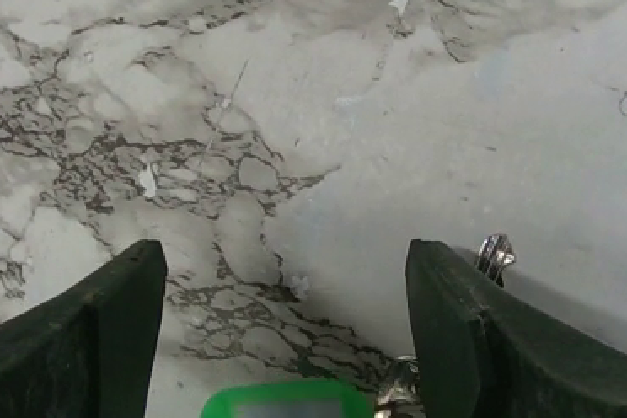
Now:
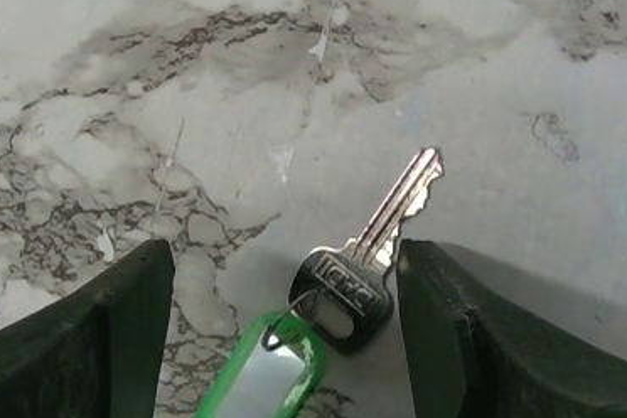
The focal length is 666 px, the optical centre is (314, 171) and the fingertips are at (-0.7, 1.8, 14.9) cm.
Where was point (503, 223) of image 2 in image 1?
[577, 197]
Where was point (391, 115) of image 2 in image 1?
[471, 77]
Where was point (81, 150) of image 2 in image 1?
[132, 82]
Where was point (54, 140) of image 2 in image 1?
[104, 69]
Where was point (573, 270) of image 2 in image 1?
out of view
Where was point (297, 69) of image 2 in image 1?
[375, 21]
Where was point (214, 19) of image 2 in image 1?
out of view
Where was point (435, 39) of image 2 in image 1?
[526, 4]
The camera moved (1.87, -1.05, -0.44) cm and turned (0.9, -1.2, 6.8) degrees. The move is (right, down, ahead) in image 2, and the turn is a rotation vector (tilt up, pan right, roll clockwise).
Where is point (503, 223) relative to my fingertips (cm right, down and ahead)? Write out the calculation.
Same point in image 1: (577, 197)
Lens distortion: small
Corrected for the turn = (577, 197) rotated by (-0.9, 1.2, -6.8) degrees = (595, 175)
Parallax in x = 595 - 503 = 92 px
Pixels from centre = 595 - 314 = 281 px
Depth = (focal length * move right - pixels from centre * move ahead) / parallax = (666 * 1.87 - 281 * (-0.44)) / 92 = (1245.42 - (-123.64)) / 92 = 1369.06 / 92 = 14.9 cm
Right of the camera = (x - centre x) * depth / focal length = (503 - 314) * 14.9 / 666 = 4.2 cm
Down from the camera = (y - centre y) * depth / focal length = (223 - 171) * 14.9 / 666 = 1.2 cm
Offset = (right, down, depth) - fingertips = (4.2, 1.2, 14.9) - (-0.7, 1.8, 14.9) = (4.9, -0.6, 0.0) cm
Between the fingers? maybe
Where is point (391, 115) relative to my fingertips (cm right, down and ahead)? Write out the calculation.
Same point in image 1: (471, 77)
Lens distortion: small
Corrected for the turn = (471, 77) rotated by (-0.9, 1.2, -6.8) degrees = (474, 68)
Parallax in x = 474 - 391 = 83 px
Pixels from centre = 474 - 314 = 160 px
Depth = (focal length * move right - pixels from centre * move ahead) / parallax = (666 * 1.87 - 160 * (-0.44)) / 83 = (1245.42 - (-70.4)) / 83 = 1315.82 / 83 = 15.9 cm
Right of the camera = (x - centre x) * depth / focal length = (391 - 314) * 15.9 / 666 = 1.8 cm
Down from the camera = (y - centre y) * depth / focal length = (115 - 171) * 15.9 / 666 = -1.3 cm
Offset = (right, down, depth) - fingertips = (1.8, -1.3, 15.9) - (-0.7, 1.8, 14.9) = (2.5, -3.1, 1.0) cm
Between the fingers? no
